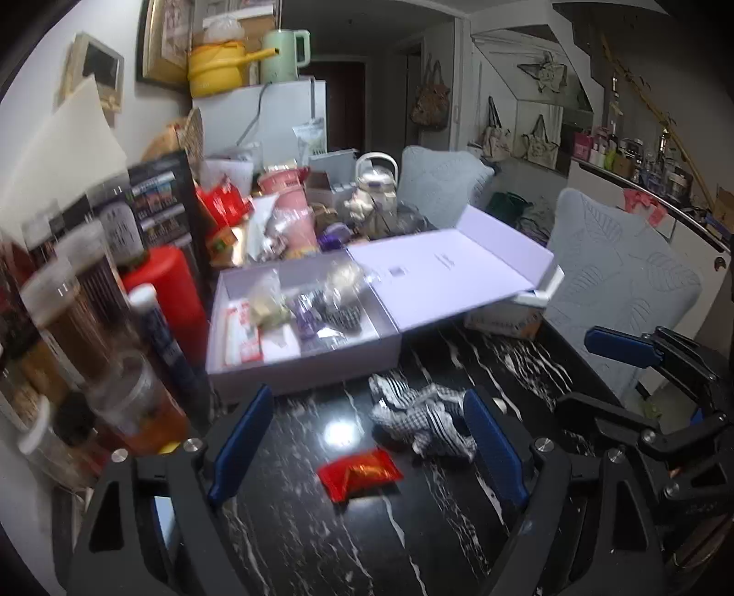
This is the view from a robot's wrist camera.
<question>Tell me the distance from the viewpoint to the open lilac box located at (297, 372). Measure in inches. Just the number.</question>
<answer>11.7</answer>
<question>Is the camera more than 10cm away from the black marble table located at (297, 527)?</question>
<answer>yes</answer>
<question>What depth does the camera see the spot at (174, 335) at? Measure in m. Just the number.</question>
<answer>0.285</answer>
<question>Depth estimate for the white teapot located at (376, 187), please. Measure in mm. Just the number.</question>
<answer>564</answer>
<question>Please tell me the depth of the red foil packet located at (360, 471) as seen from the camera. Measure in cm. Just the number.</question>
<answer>21.2</answer>
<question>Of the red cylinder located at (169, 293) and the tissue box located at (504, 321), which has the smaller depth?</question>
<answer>red cylinder</answer>
